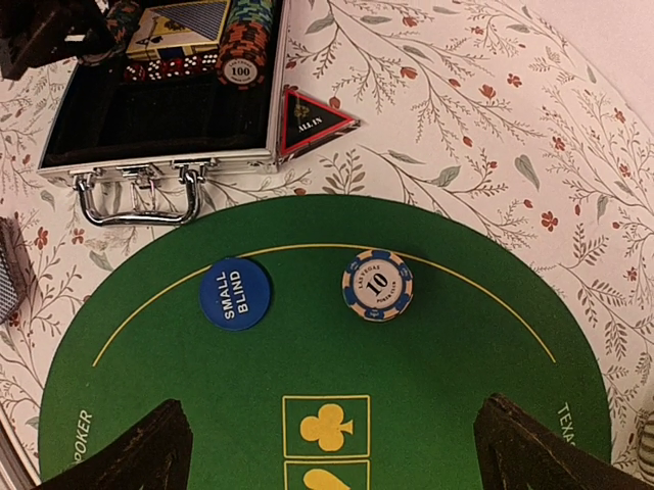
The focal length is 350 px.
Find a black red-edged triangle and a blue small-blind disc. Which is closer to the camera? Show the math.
Black red-edged triangle: at (312, 123), depth ≈ 24.6 cm
Blue small-blind disc: at (235, 288), depth ≈ 21.9 cm
Comparison: 21.9 < 24.6
Answer: blue small-blind disc
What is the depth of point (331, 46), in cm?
27.9
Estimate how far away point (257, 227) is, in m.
0.234
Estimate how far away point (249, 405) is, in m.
0.204
